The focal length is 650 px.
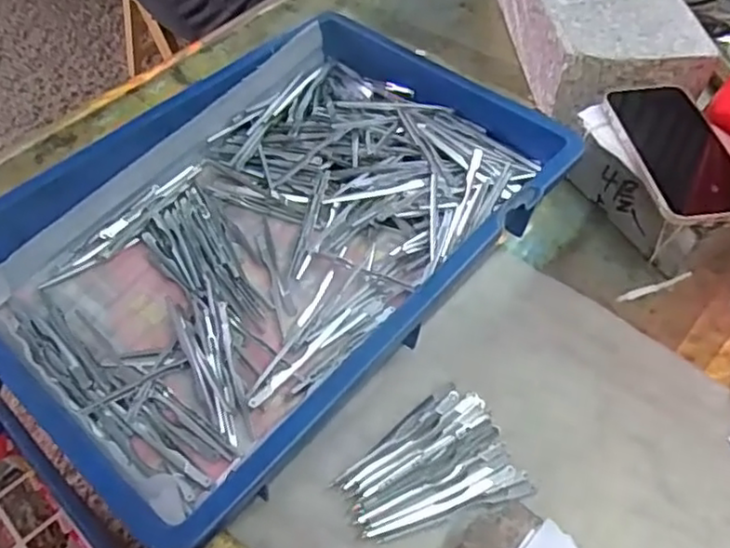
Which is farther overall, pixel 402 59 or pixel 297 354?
pixel 402 59

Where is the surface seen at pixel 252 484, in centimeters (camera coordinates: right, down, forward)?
(-6.0, 11.2, 35.0)

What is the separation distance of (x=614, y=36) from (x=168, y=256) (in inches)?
17.30

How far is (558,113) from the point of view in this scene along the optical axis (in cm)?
62.2

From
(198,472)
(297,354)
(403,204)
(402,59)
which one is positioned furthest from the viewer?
(402,59)

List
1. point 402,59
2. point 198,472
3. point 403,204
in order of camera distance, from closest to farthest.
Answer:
point 198,472, point 403,204, point 402,59

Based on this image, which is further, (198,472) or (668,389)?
(668,389)

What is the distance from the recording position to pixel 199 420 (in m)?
0.432

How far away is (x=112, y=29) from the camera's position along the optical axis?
145.0cm

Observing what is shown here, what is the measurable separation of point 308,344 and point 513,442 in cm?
15.3

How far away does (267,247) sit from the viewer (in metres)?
0.525

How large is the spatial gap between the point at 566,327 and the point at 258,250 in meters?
0.245

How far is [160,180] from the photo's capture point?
53.8 cm

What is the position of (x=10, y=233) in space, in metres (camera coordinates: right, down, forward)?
(-0.253, -0.029, 0.451)

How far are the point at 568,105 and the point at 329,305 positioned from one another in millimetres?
306

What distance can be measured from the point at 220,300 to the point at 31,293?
0.478ft

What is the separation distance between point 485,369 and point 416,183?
161 millimetres

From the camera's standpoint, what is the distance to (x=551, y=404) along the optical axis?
46.6 cm

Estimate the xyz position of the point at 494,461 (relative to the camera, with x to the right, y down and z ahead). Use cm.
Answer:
(8.3, 12.0, 43.5)

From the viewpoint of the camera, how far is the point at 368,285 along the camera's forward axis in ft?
1.664

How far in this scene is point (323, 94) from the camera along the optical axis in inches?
23.08

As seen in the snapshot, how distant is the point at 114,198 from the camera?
514 millimetres
